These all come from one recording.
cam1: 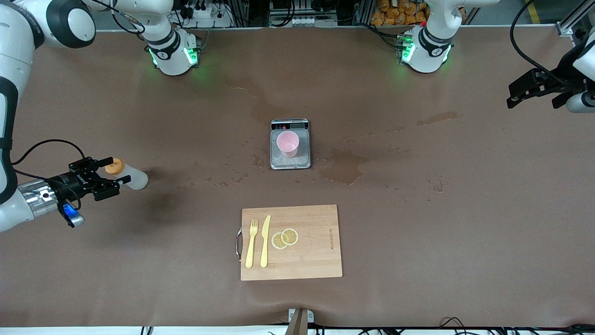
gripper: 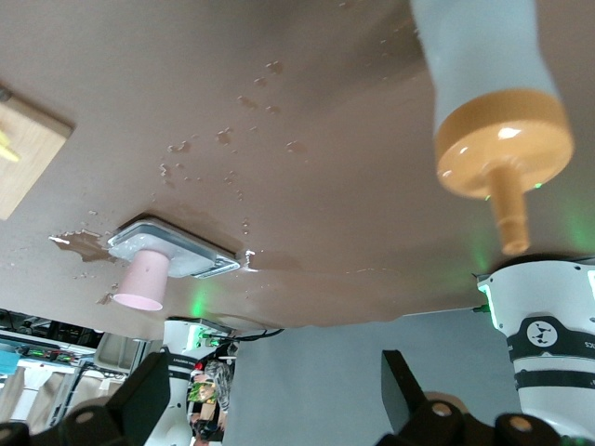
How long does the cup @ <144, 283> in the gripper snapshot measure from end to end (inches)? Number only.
3.9
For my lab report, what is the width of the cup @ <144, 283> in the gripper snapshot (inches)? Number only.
2.5
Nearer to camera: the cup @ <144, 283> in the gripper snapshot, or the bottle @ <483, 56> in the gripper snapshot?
bottle
